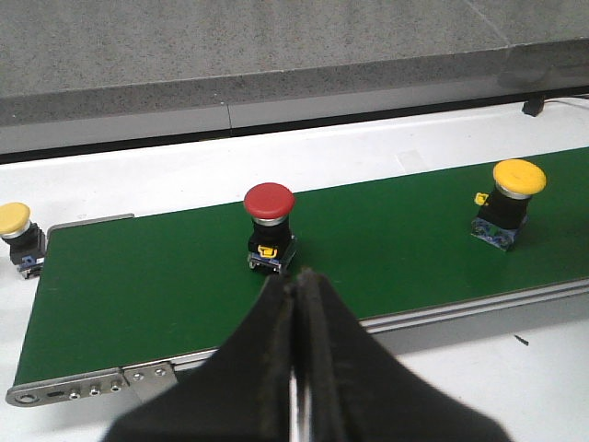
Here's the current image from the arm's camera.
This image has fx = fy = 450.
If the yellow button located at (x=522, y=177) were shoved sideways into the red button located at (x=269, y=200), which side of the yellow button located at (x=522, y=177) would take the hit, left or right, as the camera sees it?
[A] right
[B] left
B
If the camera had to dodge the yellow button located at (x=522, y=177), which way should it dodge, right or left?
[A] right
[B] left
B
